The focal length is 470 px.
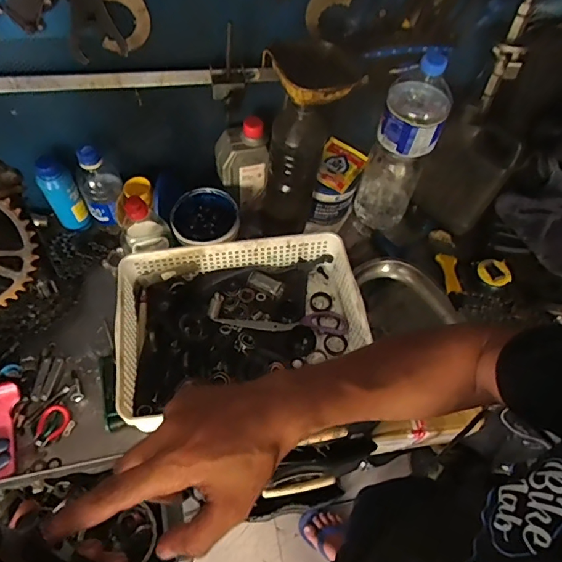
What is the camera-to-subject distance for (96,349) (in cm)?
68.2

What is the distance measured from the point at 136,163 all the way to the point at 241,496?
22.23 inches

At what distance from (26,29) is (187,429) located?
18.91 inches

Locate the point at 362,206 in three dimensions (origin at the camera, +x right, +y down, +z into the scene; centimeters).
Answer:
(14.1, -12.9, 81.1)

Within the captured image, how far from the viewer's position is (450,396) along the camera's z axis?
0.426 metres

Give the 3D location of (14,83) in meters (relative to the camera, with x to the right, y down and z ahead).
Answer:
(-0.328, -0.243, 0.573)

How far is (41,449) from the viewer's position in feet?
1.985

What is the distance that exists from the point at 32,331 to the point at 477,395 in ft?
1.930

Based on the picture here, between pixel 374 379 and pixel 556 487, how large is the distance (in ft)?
0.533

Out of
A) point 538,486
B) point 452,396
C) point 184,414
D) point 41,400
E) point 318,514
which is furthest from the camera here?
point 318,514

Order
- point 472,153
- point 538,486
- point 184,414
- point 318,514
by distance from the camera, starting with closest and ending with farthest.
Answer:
1. point 538,486
2. point 184,414
3. point 472,153
4. point 318,514

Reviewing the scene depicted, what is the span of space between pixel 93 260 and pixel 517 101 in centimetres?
71.2

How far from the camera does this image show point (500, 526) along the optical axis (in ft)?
0.876

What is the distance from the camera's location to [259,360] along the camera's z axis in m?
0.664

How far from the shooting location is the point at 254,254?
28.12 inches

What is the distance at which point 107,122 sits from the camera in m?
0.680

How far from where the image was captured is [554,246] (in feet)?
2.339

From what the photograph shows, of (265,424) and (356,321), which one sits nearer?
(265,424)

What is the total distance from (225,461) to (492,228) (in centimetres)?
62.2

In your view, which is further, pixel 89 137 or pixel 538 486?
pixel 89 137

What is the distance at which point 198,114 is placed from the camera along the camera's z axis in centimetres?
71.8

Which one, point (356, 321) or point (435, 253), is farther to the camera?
point (435, 253)

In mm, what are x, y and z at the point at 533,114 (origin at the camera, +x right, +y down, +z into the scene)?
(407, -268, 748)
